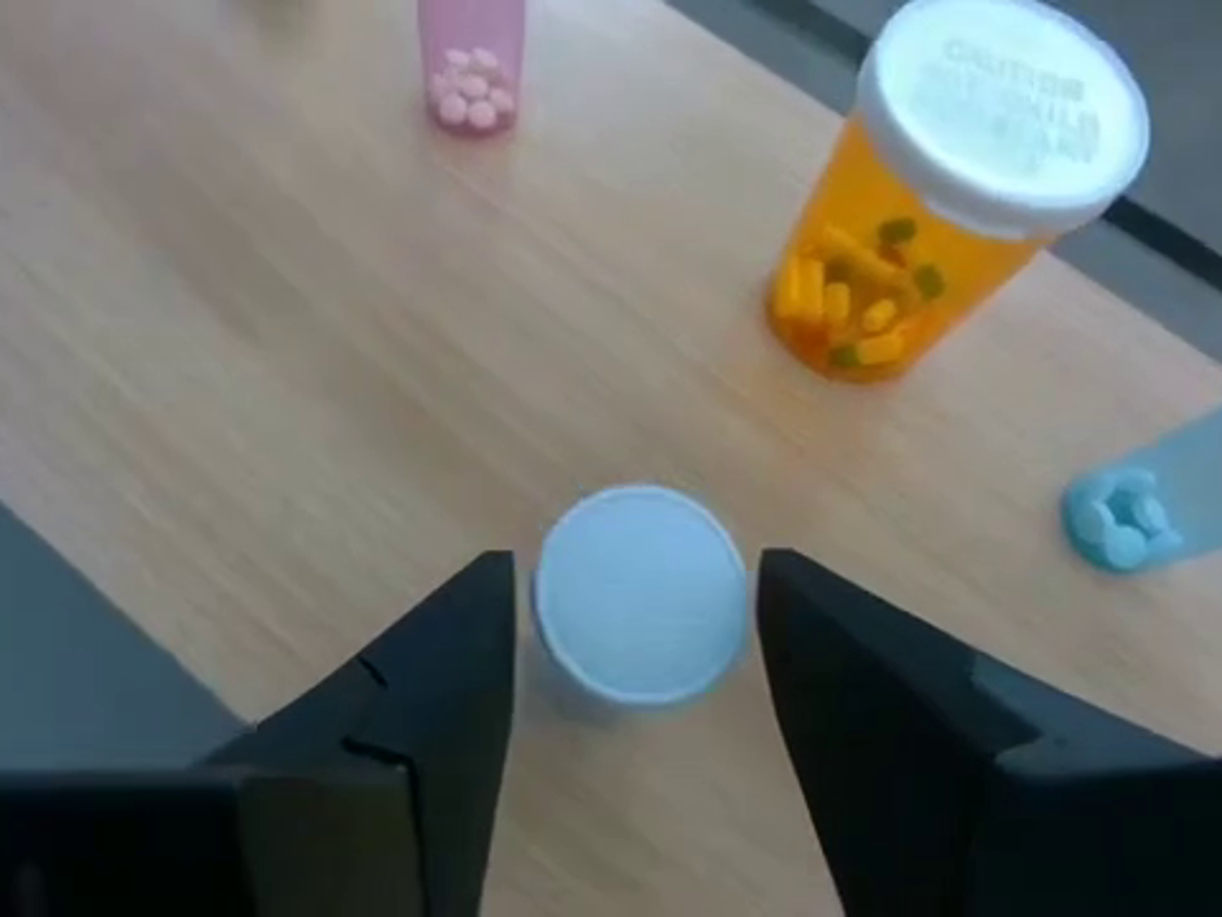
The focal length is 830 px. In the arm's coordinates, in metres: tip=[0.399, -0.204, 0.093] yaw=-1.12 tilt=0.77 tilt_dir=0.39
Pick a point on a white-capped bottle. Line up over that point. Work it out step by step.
White-capped bottle: at (637, 594)
Where the gripper would land: (657, 598)
Error right in the picture ≈ -0.004 m
Error up in the picture ≈ -0.002 m
Picture right, in the arm's axes = (cos(yaw), sin(yaw)) = (cos(-1.12), sin(-1.12)) = (0.436, -0.900)
Picture up, in the arm's axes = (-sin(yaw), cos(yaw)) = (0.900, 0.436)
Move = error right × picture right + error up × picture up = -0.004 × (0.436, -0.900) + (-0.002) × (0.900, 0.436) = (-0.004, 0.003) m
Goal = tip + move = (0.399, -0.204) + (-0.004, 0.003) = (0.395, -0.201) m
Distance to move = √((-0.004)² + 0.003²) = 0.005 m
Already lined up (within 0.02 m)? 0.005 < 0.02, so yes
